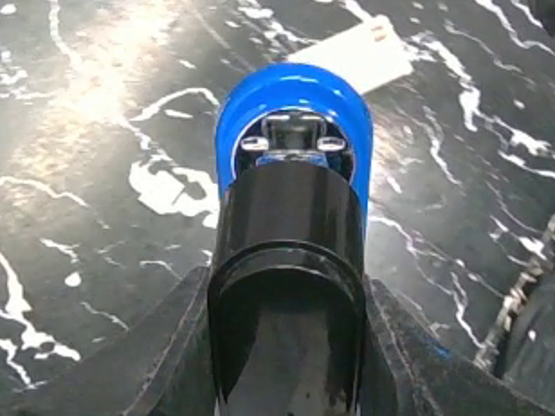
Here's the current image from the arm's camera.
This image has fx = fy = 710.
Which is closer to where the photo was taken from, the point at x=539, y=330 or the point at x=36, y=334?
1. the point at x=539, y=330 2. the point at x=36, y=334
2
Which is closer to where the photo was taken from, the point at x=536, y=256 or the point at x=294, y=245?
1. the point at x=536, y=256 2. the point at x=294, y=245
2
How far is the point at x=179, y=71 from me, looking through this camera?
1. 33.9 centimetres 2. 16.5 centimetres 3. 69.5 centimetres
1
